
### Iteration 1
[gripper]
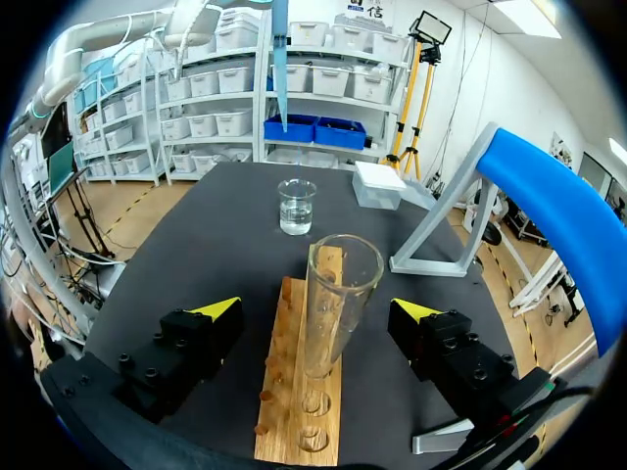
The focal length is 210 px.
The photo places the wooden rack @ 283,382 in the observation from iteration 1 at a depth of 0.166 meters.
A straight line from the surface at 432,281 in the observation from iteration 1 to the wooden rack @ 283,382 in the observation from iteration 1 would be 0.282 meters long.

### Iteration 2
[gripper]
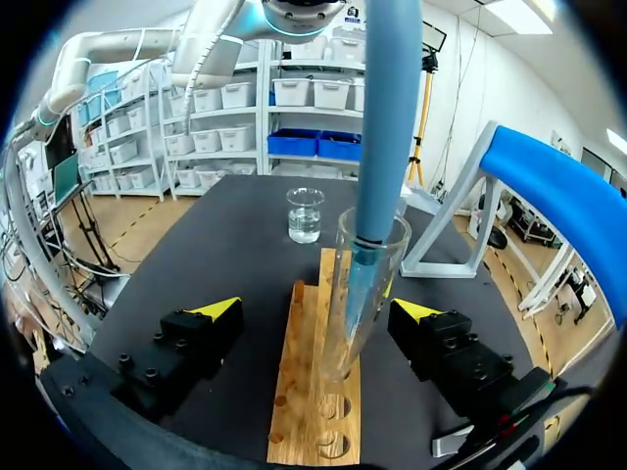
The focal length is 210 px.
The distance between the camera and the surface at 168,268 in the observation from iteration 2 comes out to 0.287 meters.

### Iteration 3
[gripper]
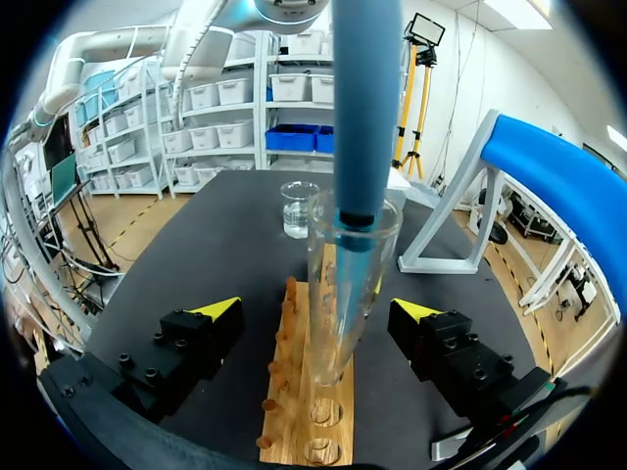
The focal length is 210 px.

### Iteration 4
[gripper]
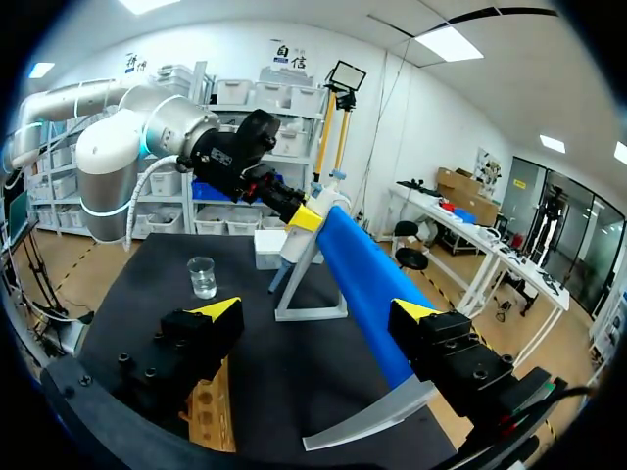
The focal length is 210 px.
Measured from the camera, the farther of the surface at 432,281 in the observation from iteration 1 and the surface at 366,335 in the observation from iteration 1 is the surface at 432,281 in the observation from iteration 1.
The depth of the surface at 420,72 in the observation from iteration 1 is 1.493 meters.

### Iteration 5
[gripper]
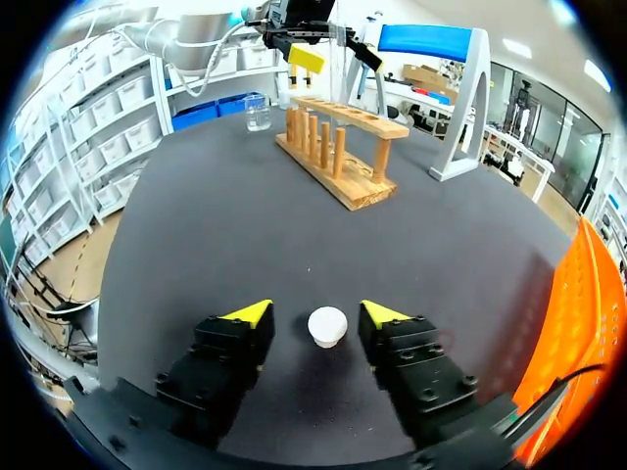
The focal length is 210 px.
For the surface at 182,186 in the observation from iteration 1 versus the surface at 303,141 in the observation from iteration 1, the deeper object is the surface at 182,186 in the observation from iteration 1.
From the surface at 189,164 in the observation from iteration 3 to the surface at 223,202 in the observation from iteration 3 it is 2.219 meters.
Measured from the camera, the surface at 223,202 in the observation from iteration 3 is 0.458 meters away.
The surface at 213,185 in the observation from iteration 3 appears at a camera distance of 0.535 meters.
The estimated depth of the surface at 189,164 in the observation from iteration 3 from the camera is 2.080 meters.
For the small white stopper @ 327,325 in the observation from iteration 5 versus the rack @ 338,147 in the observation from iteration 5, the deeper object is the rack.
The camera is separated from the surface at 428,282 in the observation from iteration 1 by 0.308 meters.
